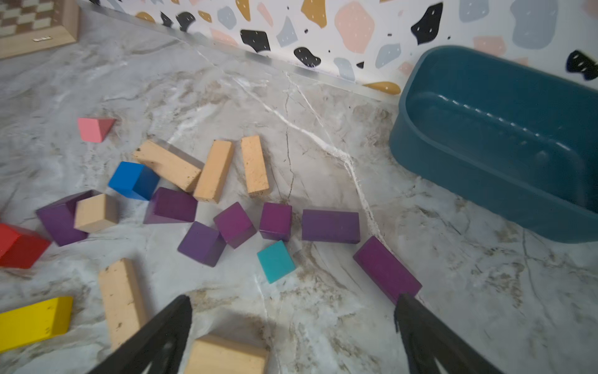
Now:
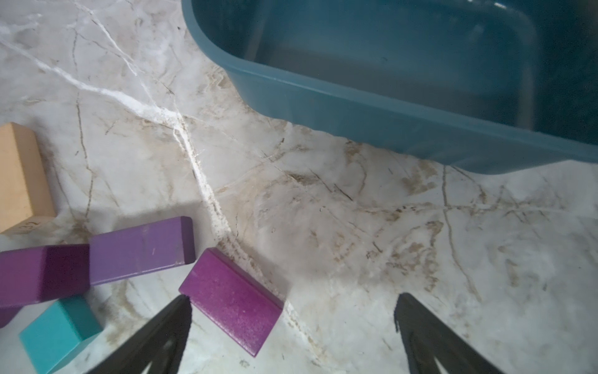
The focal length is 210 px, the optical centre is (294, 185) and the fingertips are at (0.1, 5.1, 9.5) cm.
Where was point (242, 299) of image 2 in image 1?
[397, 273]
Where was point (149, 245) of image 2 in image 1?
[339, 224]
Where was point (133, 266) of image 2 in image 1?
[328, 234]
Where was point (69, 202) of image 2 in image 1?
[278, 187]
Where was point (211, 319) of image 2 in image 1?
[374, 280]
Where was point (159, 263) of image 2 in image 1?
[343, 236]
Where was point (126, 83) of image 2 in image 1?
[316, 129]
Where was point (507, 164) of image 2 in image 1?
[569, 236]
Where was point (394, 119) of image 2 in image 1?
[509, 188]
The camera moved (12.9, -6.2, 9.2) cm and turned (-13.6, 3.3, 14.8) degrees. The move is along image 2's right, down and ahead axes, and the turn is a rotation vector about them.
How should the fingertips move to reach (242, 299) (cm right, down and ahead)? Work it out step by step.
Match in image 1: (397, 273)
Lens distortion: small
Without the rotation = (397, 273) rotated by (13.6, -3.3, -14.8) degrees = (389, 193)
Shift in x = 389 − 242 = 147 px
Pixels from centre = 389 − 294 = 95 px
Depth = (focal length × move right − pixels from centre × move ahead) / shift = (210 × 12.9 − 95 × 9.2) / 147 = (2709 − 874) / 147 = 1835 / 147 = 12.5 cm
Right of the camera ≈ -3.1 cm
Down from the camera ≈ 6.3 cm
Offset = (right, down, depth) − fingertips = (-3.1, 6.3, 12.5) − (0.1, 5.1, 9.5) = (-3.2, 1.2, 3.0) cm
Between the fingers? no
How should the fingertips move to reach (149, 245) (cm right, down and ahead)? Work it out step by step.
Match in image 1: (339, 224)
Lens distortion: small
Without the rotation = (339, 224) rotated by (13.6, -3.3, -14.8) degrees = (328, 163)
Shift in x = 328 − 149 = 179 px
Pixels from centre = 328 − 294 = 34 px
Depth = (focal length × move right − pixels from centre × move ahead) / shift = (210 × 12.9 − 34 × 9.2) / 179 = (2709 − 312.8) / 179 = 2396.2 / 179 = 13.4 cm
Right of the camera ≈ -9.3 cm
Down from the camera ≈ 3.6 cm
Offset = (right, down, depth) − fingertips = (-9.3, 3.6, 13.4) − (0.1, 5.1, 9.5) = (-9.4, -1.5, 3.9) cm
Between the fingers? no
